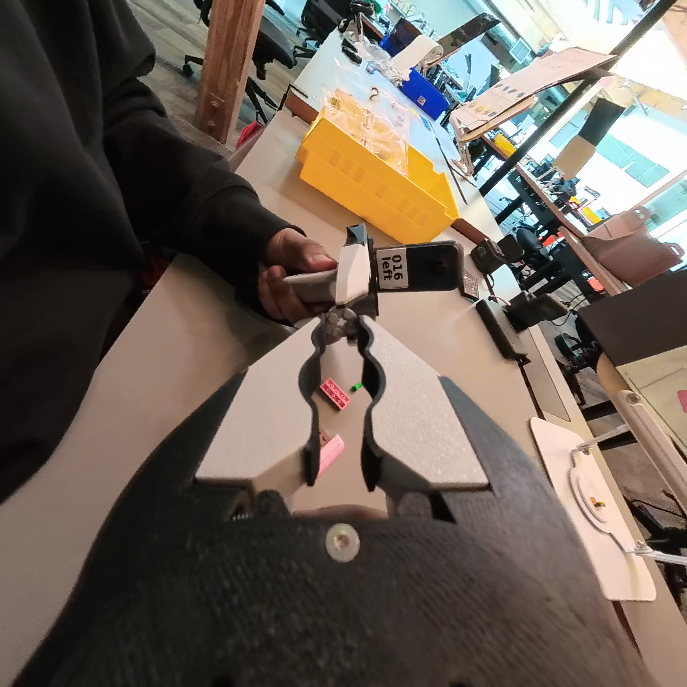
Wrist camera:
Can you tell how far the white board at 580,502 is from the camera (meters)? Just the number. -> 0.404
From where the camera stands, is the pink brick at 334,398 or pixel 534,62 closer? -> pink brick at 334,398
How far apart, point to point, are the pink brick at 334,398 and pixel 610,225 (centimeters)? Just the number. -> 252.4
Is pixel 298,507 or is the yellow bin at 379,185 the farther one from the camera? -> yellow bin at 379,185
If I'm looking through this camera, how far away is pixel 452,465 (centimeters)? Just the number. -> 6.7
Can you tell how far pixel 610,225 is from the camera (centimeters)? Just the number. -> 189.1
